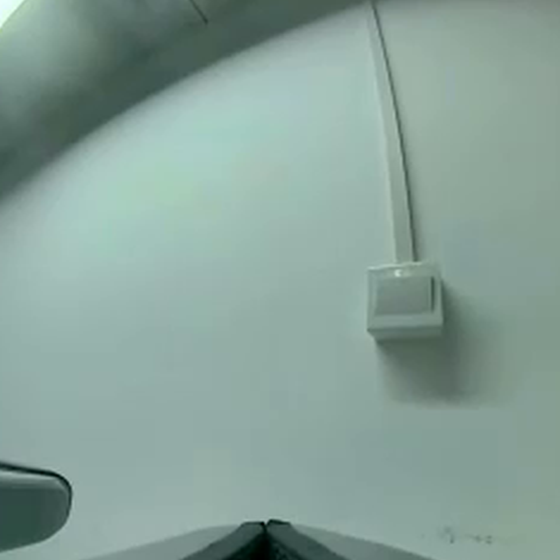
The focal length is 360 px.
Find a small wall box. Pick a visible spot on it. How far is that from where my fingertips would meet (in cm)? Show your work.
Where the fingertips would meet: at (251, 499), depth ≈ 10.7 cm
Small wall box: at (403, 306), depth ≈ 39.5 cm
Forward = object depth - fingertip depth = 39.5 - 10.7 = 28.8 cm
Right of the fingertips ≈ 15.4 cm
Down from the fingertips ≈ -7.9 cm
Distance = √(forward² + right² + down²) = √(28.8² + 15.4² + (-7.9)²) = 33.6 cm
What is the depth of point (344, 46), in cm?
68.0
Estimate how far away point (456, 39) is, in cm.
55.4
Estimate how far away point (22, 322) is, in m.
0.895
